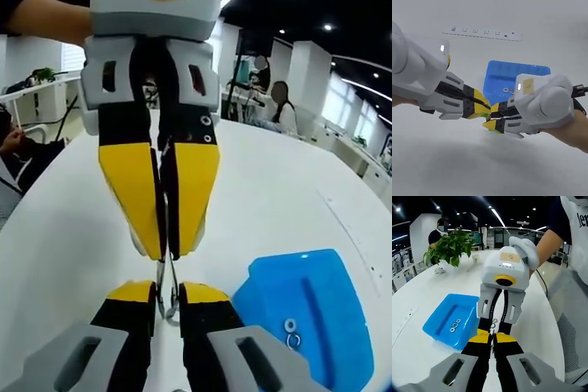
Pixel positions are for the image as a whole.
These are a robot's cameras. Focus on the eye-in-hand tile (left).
Ranking the surface at <283, 56> and the surface at <257, 81> by depth, the farther comes out as the surface at <283, 56>.
Comparing the surface at <28, 279> with the surface at <28, 101>, the nearer to the camera is the surface at <28, 279>.
In the real scene, the surface at <257, 81> and the surface at <28, 101> are separated by 375.0 cm, point to point.
Comparing how far the surface at <69, 169> and the surface at <162, 347> are from the camera, the farther is the surface at <69, 169>.
The vector from the surface at <162, 347> to the surface at <28, 279> has a length of 13.9 cm.
The real-world distance between the surface at <69, 169> and the surface at <283, 56> is approximately 519.0 cm.
